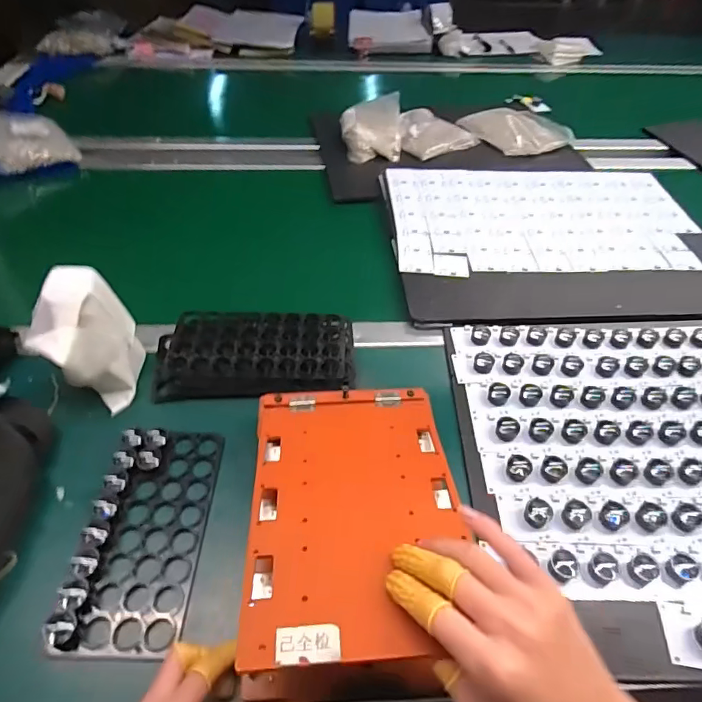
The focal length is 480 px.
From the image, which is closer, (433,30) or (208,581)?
(208,581)

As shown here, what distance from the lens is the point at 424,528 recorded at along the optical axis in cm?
35.5

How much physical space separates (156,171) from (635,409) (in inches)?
33.65

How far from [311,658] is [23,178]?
0.920 meters

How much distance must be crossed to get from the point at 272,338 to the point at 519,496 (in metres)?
0.310

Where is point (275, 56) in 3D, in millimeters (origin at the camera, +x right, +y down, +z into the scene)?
(-202, -794, 1298)

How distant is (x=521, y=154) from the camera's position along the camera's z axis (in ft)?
2.945

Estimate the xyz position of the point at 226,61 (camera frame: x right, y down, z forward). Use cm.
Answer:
(-33.5, -77.9, 129.5)

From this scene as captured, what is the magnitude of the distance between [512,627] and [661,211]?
75.0cm

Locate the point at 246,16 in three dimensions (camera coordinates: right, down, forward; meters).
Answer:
(-0.318, -1.015, 1.460)

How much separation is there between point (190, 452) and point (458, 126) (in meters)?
0.807

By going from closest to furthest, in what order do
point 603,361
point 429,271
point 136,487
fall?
point 136,487 → point 603,361 → point 429,271

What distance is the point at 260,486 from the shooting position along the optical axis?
390 millimetres

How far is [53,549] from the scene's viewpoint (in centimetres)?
42.3

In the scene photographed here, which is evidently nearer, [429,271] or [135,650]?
[135,650]

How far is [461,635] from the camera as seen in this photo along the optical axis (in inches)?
10.20

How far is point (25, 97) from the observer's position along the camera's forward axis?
1039 millimetres

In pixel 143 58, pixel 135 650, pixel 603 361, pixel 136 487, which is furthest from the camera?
pixel 143 58

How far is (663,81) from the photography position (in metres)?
1.091

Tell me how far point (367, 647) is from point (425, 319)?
38.9 centimetres

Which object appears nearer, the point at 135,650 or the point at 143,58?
the point at 135,650

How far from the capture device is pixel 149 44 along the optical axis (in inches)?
49.71

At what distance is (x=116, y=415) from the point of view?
1.666 ft
